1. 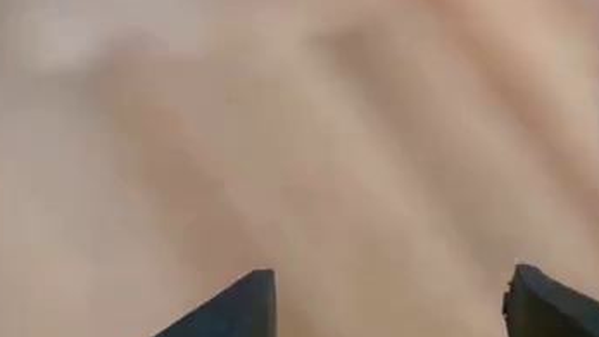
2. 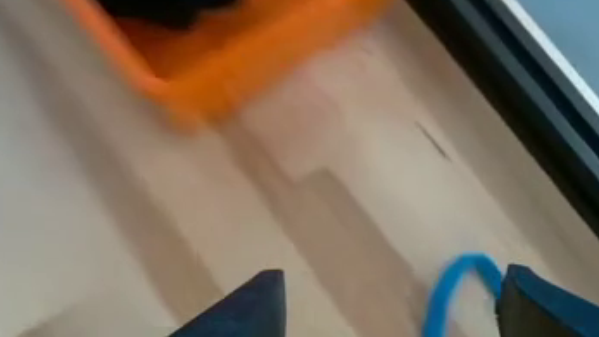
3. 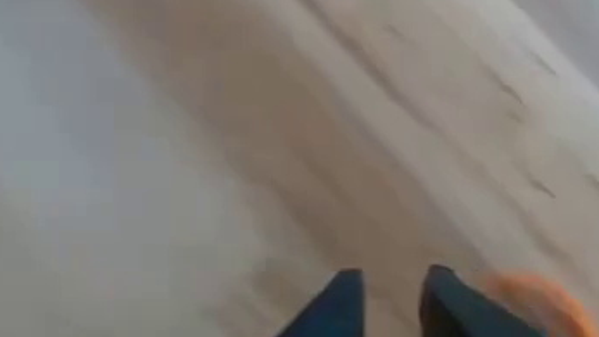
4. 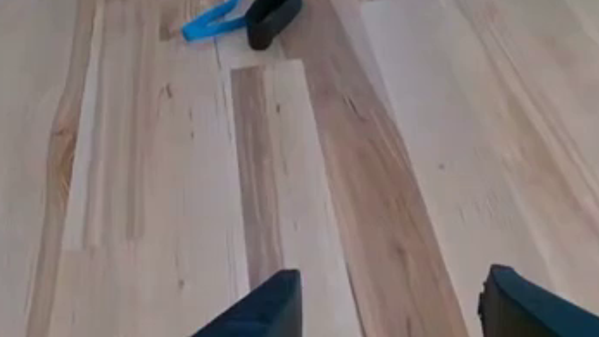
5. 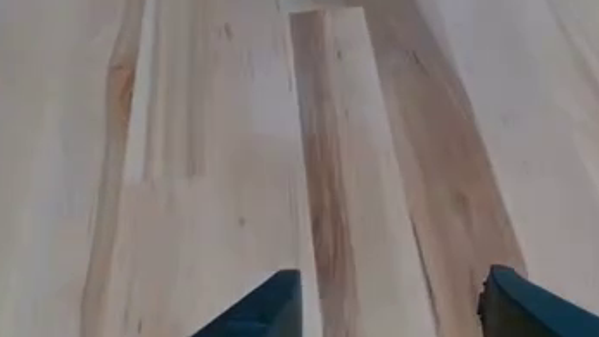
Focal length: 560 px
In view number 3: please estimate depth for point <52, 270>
13.7 cm or so.
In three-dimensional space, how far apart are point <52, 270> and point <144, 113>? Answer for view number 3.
The distance is about 4.4 cm.
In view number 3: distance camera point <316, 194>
About 14.3 cm from the camera.
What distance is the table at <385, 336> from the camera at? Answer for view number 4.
Roughly 22.8 cm from the viewpoint.
